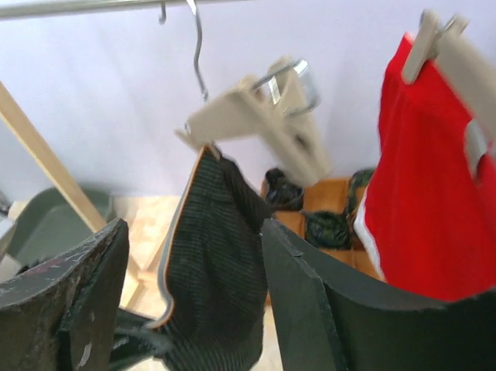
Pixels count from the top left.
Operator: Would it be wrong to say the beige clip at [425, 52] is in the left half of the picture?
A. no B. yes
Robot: B.
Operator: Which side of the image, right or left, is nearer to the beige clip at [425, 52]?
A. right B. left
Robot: A.
